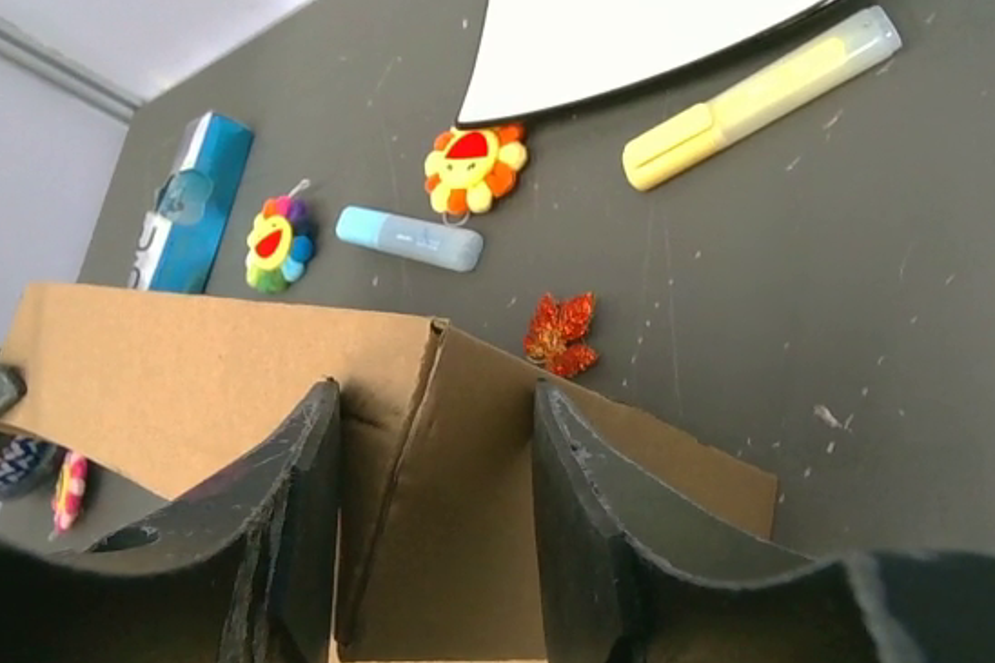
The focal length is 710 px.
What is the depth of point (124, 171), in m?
0.828
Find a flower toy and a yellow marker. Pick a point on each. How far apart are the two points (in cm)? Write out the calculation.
Flower toy: at (474, 162), depth: about 39.0 cm
Yellow marker: at (866, 39), depth: about 27.4 cm
Difference across the image: about 15.3 cm
Depth difference = 39.0 - 27.4 = 11.6 cm
Straight-line distance = sqrt(difference across the image^2 + depth difference^2) = sqrt(15.3^2 + 11.6^2) = 19.2 cm
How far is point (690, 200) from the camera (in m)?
0.317
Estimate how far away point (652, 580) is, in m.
0.055
